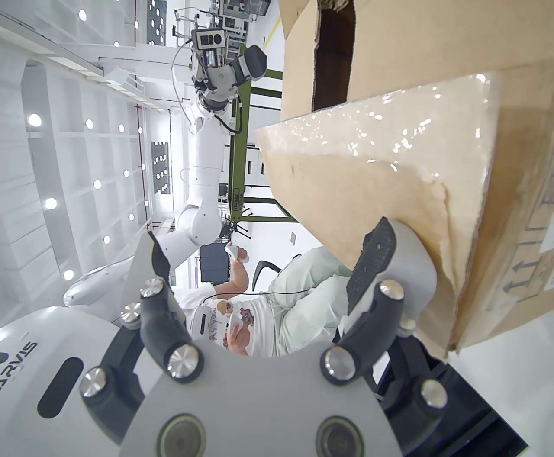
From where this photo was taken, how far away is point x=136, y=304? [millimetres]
I'd estimate 78 millimetres.
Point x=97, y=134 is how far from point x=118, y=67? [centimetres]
It's about 173.8 centimetres.
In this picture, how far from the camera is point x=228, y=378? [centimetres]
Point x=228, y=378 sits about 5.3 centimetres away.
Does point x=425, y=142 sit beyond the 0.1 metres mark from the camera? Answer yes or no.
no
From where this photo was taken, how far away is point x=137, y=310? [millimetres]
Close to 75 millimetres.
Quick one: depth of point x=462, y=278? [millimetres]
Maybe 68 millimetres.
